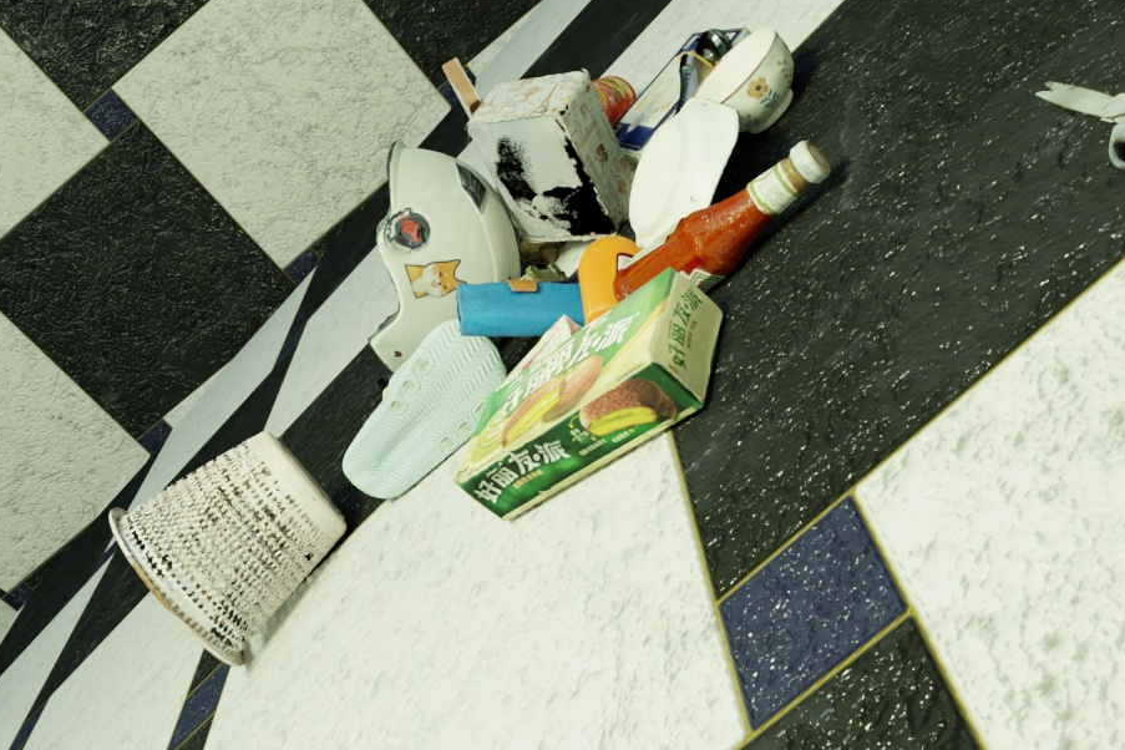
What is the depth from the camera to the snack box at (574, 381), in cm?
92.4
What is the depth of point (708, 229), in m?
0.907
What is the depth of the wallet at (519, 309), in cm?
112.8
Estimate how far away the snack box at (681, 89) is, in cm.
131.6
